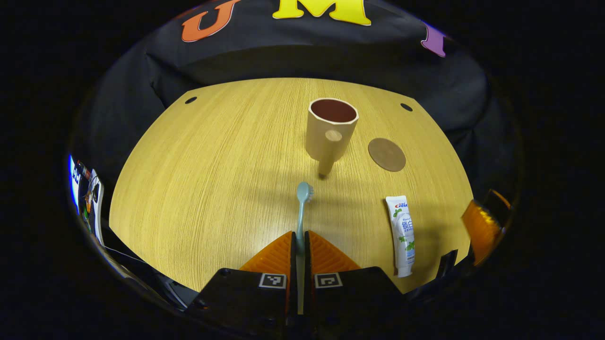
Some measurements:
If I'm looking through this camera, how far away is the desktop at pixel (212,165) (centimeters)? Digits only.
24.0

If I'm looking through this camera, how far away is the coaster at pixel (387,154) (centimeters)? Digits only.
26.2

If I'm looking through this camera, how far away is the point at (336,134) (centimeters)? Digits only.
16.2

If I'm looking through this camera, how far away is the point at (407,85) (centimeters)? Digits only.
39.5

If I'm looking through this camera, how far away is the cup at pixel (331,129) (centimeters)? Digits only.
17.7

